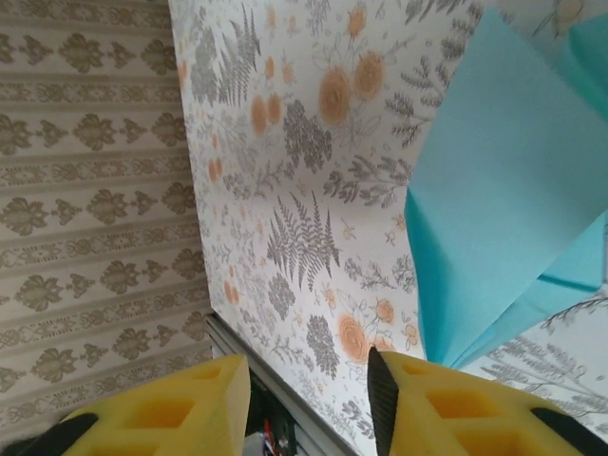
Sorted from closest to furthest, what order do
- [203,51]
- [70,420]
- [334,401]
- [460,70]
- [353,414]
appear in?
[70,420] < [460,70] < [353,414] < [334,401] < [203,51]

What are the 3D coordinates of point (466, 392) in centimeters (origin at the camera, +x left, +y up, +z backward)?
(-3.1, -3.2, -7.0)

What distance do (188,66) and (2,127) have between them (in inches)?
13.15

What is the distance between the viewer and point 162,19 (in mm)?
732

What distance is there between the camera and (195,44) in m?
0.569

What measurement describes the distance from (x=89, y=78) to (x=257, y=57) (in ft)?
1.542

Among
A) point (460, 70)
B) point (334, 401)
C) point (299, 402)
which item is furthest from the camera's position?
point (299, 402)

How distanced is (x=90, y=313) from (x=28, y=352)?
11.6cm

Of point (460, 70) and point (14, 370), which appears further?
point (14, 370)

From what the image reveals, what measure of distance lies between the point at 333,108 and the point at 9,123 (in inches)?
25.13

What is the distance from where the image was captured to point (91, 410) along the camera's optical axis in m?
0.064

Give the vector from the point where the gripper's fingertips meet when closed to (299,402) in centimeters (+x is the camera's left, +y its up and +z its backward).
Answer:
(1.0, -16.9, -33.9)

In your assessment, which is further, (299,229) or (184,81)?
(184,81)

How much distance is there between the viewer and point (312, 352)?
38.5 cm

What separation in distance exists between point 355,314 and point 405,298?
6.4 cm

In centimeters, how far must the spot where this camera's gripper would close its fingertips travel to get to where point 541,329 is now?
13.2

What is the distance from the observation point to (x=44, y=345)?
67.8cm

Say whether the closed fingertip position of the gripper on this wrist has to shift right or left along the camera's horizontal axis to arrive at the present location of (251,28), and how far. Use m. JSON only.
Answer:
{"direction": "left", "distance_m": 0.060}

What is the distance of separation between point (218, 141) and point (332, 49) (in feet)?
1.025

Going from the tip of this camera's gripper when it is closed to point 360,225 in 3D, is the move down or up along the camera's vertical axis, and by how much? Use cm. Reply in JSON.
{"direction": "up", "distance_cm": 3.7}

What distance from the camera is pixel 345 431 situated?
13.79 inches

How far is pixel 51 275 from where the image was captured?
2.216 feet

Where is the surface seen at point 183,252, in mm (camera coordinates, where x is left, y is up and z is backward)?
(262, -52, -790)

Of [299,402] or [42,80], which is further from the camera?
[42,80]

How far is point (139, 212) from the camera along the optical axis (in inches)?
29.13

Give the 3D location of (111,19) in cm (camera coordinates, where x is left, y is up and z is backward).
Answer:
(36.7, 39.1, -68.9)

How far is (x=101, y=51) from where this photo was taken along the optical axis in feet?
2.249
